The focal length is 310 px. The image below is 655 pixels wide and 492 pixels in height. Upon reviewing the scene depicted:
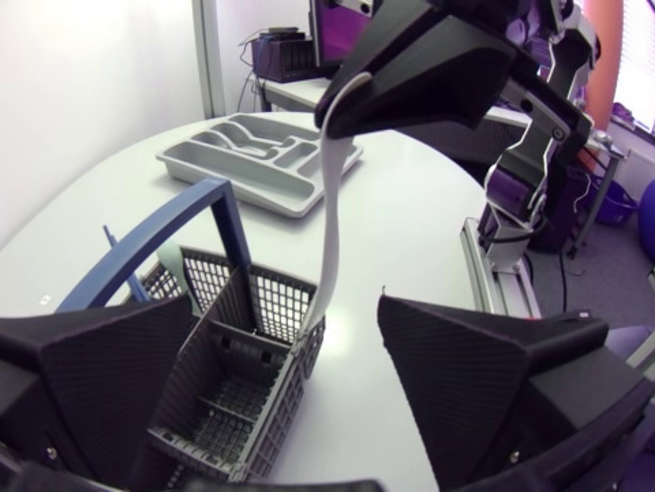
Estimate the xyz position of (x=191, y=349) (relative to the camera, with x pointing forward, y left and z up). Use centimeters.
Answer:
(20.1, 9.6, -7.7)

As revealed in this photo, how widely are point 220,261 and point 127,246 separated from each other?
14.0 cm

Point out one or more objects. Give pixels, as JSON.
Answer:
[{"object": "grey organizer", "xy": [268, 196]}]

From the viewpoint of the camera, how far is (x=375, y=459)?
0.242 metres

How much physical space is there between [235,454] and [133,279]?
0.174 metres

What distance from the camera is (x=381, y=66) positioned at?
99mm

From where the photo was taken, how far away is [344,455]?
0.803 feet

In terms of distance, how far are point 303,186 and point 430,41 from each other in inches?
17.72

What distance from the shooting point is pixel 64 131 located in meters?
0.529

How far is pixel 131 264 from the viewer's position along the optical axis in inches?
4.85

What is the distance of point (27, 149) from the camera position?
0.426m

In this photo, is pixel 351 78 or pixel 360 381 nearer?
pixel 351 78

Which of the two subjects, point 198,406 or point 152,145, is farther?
point 152,145

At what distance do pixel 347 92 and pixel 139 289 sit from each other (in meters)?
0.226

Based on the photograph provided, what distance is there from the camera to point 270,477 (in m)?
0.223

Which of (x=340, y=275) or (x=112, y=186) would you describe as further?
(x=112, y=186)

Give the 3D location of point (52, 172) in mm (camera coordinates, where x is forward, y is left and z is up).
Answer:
(520, 668, 170)

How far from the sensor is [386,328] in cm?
10.3
